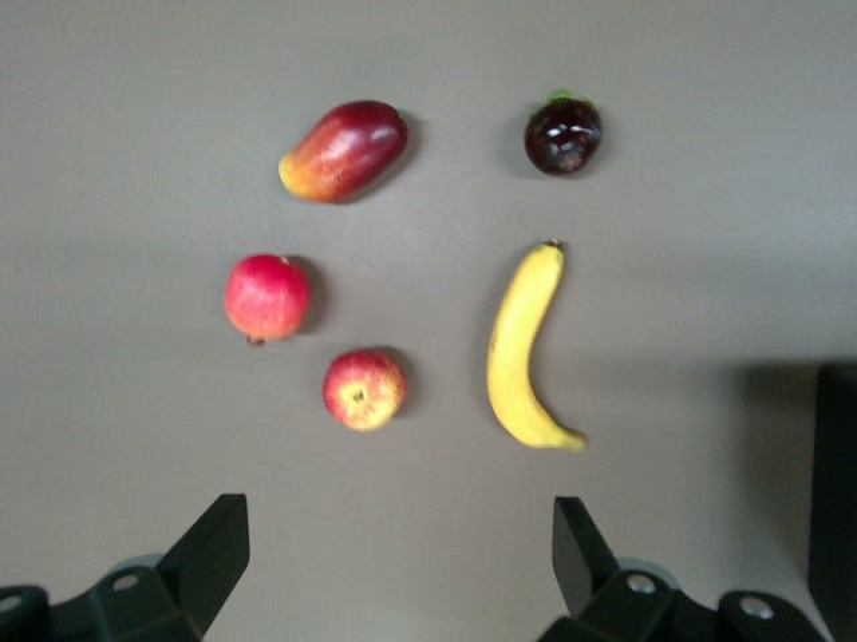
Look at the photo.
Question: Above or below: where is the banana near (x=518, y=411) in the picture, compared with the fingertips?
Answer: The banana near (x=518, y=411) appears above the fingertips in the picture.

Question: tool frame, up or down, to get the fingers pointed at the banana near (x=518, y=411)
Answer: It's down.

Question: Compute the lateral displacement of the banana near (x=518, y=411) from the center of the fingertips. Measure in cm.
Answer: I'd say 8.6 cm to the right.

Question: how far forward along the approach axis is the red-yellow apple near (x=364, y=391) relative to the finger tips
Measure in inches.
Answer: Still 11.5 in.

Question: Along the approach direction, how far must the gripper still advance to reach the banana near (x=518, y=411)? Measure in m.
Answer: About 0.294 m along the axis.

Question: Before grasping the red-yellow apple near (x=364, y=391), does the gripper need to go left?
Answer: Yes.

